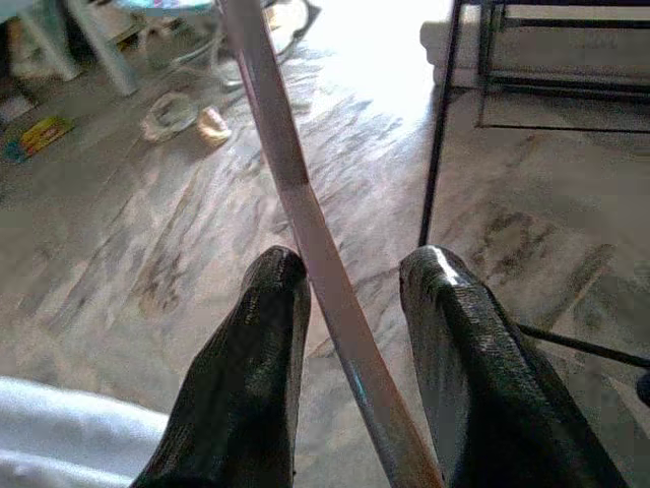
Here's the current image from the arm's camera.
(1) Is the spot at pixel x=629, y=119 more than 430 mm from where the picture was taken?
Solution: Yes
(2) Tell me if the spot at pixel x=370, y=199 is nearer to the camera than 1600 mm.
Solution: Yes
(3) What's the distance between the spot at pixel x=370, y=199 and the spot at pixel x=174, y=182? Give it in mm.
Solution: 575 mm
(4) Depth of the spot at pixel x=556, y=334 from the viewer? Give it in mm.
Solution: 736 mm
